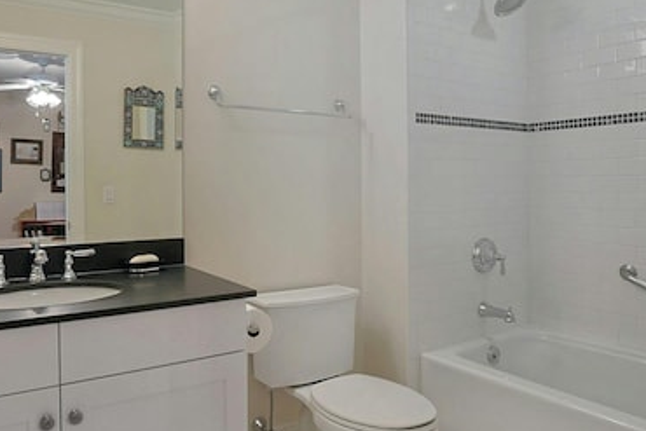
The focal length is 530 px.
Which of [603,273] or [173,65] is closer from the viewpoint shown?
[173,65]

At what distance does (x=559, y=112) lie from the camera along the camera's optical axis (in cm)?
273

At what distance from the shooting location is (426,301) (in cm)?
243

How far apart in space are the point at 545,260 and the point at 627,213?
469 millimetres

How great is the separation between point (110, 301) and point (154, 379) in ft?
0.76

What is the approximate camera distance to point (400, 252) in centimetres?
238

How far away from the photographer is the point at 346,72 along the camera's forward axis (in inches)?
96.7

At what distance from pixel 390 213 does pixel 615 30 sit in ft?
4.46

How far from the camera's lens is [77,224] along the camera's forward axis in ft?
6.01

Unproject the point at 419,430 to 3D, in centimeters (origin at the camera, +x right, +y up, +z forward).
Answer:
(29, -65, 170)

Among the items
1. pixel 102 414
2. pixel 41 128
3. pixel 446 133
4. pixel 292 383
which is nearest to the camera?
pixel 102 414

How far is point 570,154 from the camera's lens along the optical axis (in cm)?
270

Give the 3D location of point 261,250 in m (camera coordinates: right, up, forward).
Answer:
(-0.26, -0.14, 2.24)

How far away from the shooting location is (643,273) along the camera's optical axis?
2454mm

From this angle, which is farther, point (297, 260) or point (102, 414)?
point (297, 260)

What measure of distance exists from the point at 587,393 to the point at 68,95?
2.54 metres

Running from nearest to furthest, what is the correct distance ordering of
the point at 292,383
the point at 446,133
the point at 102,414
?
1. the point at 102,414
2. the point at 292,383
3. the point at 446,133

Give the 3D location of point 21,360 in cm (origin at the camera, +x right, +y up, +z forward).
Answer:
(-69, -33, 121)

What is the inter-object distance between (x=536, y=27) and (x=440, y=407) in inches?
76.8

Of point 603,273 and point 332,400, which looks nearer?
point 332,400

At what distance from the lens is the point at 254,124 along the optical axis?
7.15ft

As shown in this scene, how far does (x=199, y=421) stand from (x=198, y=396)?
0.22 ft

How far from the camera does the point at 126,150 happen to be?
191 cm
